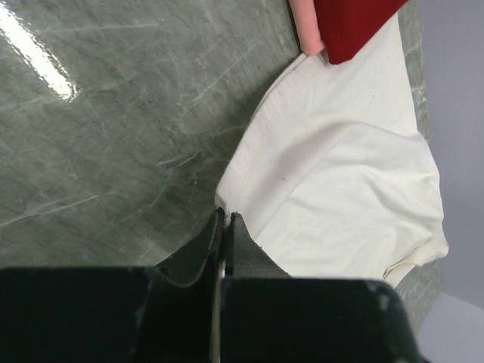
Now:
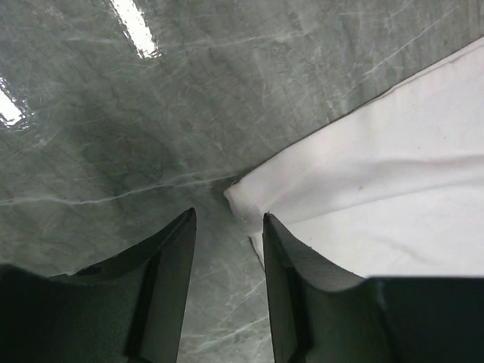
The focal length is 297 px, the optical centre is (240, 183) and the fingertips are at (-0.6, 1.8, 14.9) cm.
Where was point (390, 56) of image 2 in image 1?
[212, 84]
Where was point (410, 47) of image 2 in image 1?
[227, 75]
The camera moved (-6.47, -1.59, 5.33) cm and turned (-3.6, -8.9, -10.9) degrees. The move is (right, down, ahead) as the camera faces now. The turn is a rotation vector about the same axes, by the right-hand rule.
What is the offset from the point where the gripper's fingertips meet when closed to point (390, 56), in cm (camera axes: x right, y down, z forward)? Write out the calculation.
Same point in image 1: (212, 84)
Lens distortion: small
Without the rotation = (212, 84) rotated by (3.6, 8.9, 10.9) degrees = (279, 63)
Parallax in x = 279 - 390 = -111 px
Pixels from centre = 279 - 240 = 39 px
Depth = (focal length * move right - pixels from centre * move ahead) / parallax = (297 * (-6.47) - 39 * 5.33) / (-111) = (-1921.59 - 207.87) / (-111) = -2129.46 / (-111) = 19.2 cm
Right of the camera = (x - centre x) * depth / focal length = (390 - 240) * 19.2 / 297 = 9.7 cm
Down from the camera = (y - centre y) * depth / focal length = (56 - 183) * 19.2 / 297 = -8.2 cm
Offset = (right, down, depth) - fingertips = (9.7, -8.2, 19.2) - (-0.6, 1.8, 14.9) = (10.3, -10.0, 4.3) cm
Between the fingers? no
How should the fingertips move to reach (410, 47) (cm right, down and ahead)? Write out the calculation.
Same point in image 1: (227, 75)
Lens distortion: small
Without the rotation = (227, 75) rotated by (3.6, 8.9, 10.9) degrees = (297, 56)
Parallax in x = 297 - 410 = -113 px
Pixels from centre = 297 - 240 = 57 px
Depth = (focal length * move right - pixels from centre * move ahead) / parallax = (297 * (-6.47) - 57 * 5.33) / (-113) = (-1921.59 - 303.81) / (-113) = -2225.4 / (-113) = 19.7 cm
Right of the camera = (x - centre x) * depth / focal length = (410 - 240) * 19.7 / 297 = 11.3 cm
Down from the camera = (y - centre y) * depth / focal length = (47 - 183) * 19.7 / 297 = -9.0 cm
Offset = (right, down, depth) - fingertips = (11.3, -9.0, 19.7) - (-0.6, 1.8, 14.9) = (11.9, -10.8, 4.8) cm
Between the fingers? no
